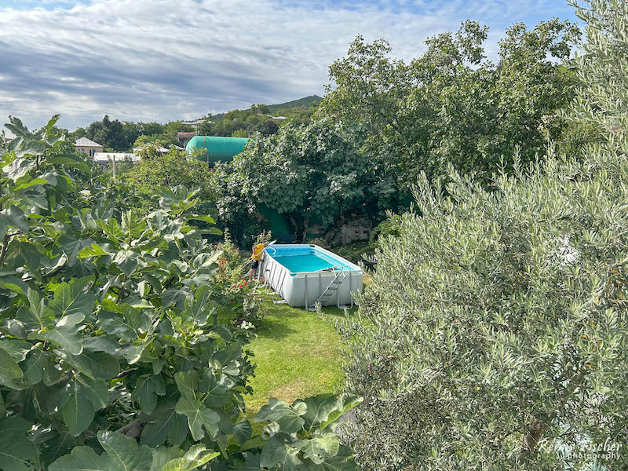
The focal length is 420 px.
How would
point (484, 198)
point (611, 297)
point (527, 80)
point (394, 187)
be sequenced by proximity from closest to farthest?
point (611, 297) < point (484, 198) < point (527, 80) < point (394, 187)

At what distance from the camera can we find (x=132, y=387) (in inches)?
69.8

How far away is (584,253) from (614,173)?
553 millimetres

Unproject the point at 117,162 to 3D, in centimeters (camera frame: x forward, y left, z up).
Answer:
(3697, 1742, 650)

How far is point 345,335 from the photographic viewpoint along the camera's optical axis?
140 inches

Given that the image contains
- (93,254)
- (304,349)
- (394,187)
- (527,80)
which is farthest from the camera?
(394,187)

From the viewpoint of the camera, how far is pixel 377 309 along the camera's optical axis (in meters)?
3.92

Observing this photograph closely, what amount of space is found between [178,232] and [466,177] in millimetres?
2265

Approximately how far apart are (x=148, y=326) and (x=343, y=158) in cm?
1472

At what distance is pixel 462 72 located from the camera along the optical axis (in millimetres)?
14789

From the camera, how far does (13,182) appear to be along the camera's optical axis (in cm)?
164

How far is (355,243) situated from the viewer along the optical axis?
16.9 m

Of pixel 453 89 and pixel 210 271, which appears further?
pixel 453 89

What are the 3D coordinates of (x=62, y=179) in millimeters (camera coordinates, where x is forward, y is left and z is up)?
(2059, 1241, 277)

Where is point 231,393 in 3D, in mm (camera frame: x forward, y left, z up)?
(1795, 356, -680)

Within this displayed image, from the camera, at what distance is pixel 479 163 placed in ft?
45.9

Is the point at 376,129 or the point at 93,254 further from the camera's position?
the point at 376,129

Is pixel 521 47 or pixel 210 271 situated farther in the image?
pixel 521 47

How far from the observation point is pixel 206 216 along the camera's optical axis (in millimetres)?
2164

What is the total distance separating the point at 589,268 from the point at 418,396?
140cm

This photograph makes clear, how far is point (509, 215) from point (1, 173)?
2.96 m

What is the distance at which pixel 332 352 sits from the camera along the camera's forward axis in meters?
8.69

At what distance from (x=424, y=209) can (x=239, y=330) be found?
1877 millimetres
